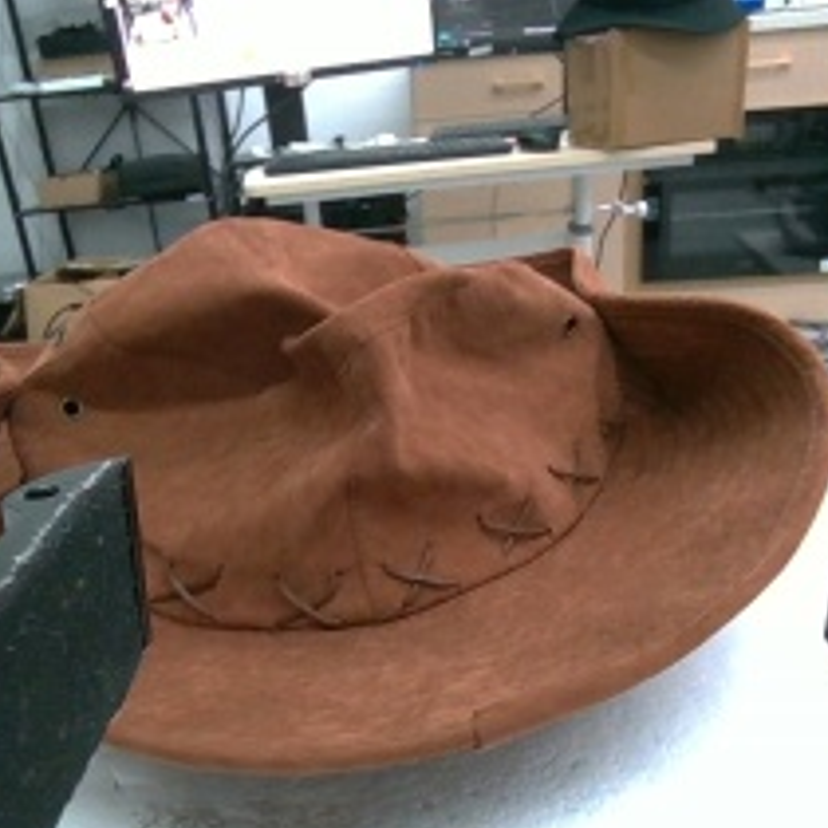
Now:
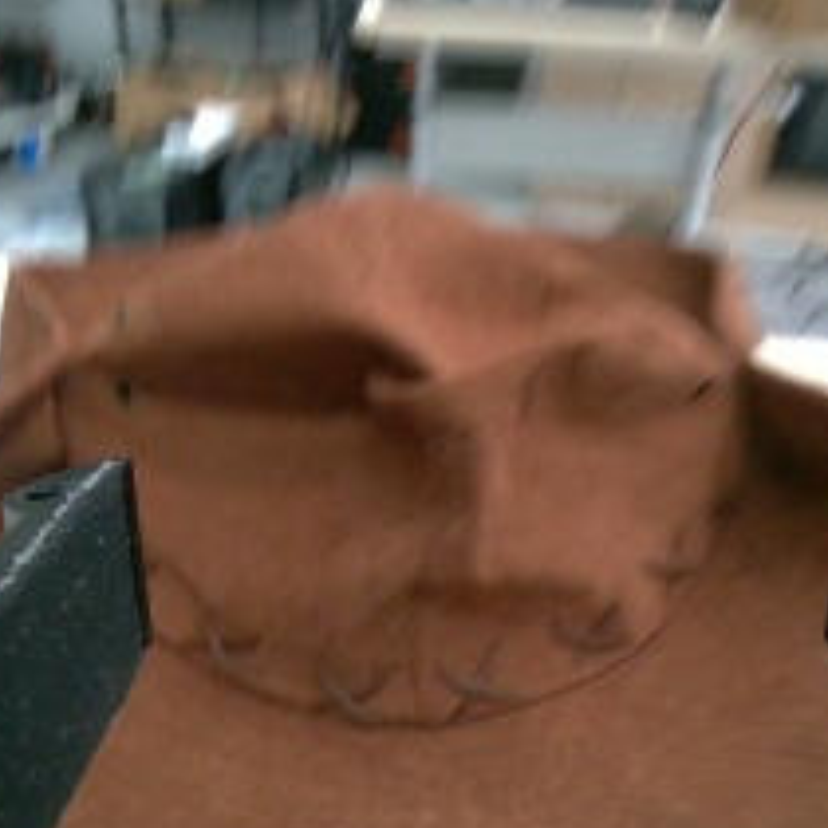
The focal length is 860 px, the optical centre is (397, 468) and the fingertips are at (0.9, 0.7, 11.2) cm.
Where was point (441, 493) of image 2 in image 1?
[357, 411]
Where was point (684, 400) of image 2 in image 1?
[558, 331]
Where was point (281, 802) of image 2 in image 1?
[259, 681]
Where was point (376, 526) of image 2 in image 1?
[307, 455]
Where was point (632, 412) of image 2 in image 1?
[515, 342]
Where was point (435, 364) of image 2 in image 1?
[334, 307]
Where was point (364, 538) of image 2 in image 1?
[298, 466]
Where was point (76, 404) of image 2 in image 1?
[29, 426]
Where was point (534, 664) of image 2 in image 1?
[467, 556]
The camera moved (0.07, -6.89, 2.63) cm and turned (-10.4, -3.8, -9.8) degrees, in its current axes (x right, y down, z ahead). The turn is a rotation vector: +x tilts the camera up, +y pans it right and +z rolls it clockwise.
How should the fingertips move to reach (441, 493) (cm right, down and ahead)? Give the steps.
In image 1: (357, 411)
Lens distortion: small
With the camera's turn undone = (357, 411) rotated by (10.4, 3.8, 9.8) degrees = (438, 250)
Parallax in y = 250 - 493 = -243 px
Pixels from centre = 250 - 468 = -218 px
Depth = (focal length × move down - pixels from centre × move ahead) / parallax = (860 × (-6.89) - (-218) × 2.63) / (-243) = (-5925.4 - (-573.34)) / (-243) = -5352.06 / (-243) = 22.0 cm
Right of the camera = (x - centre x) × depth / focal length = (441 - 397) × 22.0 / 860 = 1.1 cm
Down from the camera = (y - centre y) × depth / focal length = (493 - 468) × 22.0 / 860 = 0.6 cm
Offset = (right, down, depth) - fingertips = (1.1, 0.6, 22.0) - (0.9, 0.7, 11.2) = (0.2, -0.1, 10.8) cm
Between the fingers? no
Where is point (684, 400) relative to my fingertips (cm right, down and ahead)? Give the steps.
In image 1: (558, 331)
Lens distortion: small
With the camera's turn undone = (558, 331) rotated by (10.4, 3.8, 9.8) degrees = (663, 198)
Parallax in y = 198 - 400 = -202 px
Pixels from centre = 198 - 468 = -270 px
Depth = (focal length × move down - pixels from centre × move ahead) / parallax = (860 × (-6.89) - (-270) × 2.63) / (-202) = (-5925.4 - (-710.1)) / (-202) = -5215.3 / (-202) = 25.8 cm
Right of the camera = (x - centre x) × depth / focal length = (684 - 397) × 25.8 / 860 = 8.6 cm
Down from the camera = (y - centre y) × depth / focal length = (400 - 468) × 25.8 / 860 = -2.0 cm
Offset = (right, down, depth) - fingertips = (8.6, -2.0, 25.8) - (0.9, 0.7, 11.2) = (7.7, -2.7, 14.6) cm
Between the fingers? no
